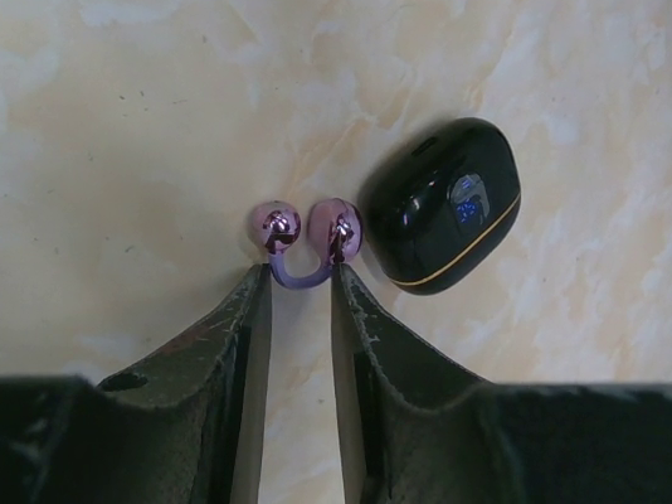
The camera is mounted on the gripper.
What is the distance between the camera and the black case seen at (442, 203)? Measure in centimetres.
It's about 15.2 centimetres away.

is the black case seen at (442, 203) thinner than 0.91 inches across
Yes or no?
No.

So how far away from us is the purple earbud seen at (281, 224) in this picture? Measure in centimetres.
14.5 centimetres or so.

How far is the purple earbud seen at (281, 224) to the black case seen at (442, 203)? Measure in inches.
Best guess: 1.8 inches.

